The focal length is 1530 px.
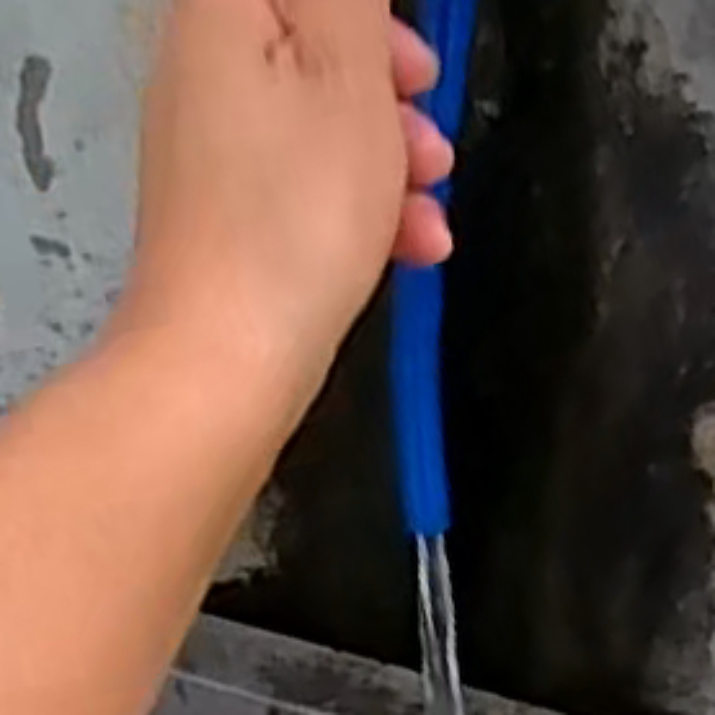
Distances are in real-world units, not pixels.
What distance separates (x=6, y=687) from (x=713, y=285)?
11.98 inches

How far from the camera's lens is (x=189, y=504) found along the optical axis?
11.59 inches

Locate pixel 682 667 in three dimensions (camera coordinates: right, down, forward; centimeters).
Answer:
(13.6, 13.0, 62.5)

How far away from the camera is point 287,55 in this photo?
31.6 centimetres

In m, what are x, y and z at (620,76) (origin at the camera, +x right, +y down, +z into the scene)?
(0.080, -0.085, 0.463)

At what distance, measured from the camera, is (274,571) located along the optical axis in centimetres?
67.6

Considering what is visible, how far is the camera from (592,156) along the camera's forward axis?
484 millimetres

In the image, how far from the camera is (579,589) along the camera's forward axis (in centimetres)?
61.5

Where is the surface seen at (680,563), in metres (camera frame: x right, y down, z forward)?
(0.126, 0.080, 0.586)

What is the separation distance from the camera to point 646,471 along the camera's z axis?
0.56 meters

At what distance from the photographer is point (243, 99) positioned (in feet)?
1.02

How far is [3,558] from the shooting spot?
0.896ft

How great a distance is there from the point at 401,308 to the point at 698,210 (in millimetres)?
101

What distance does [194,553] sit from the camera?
0.30 m
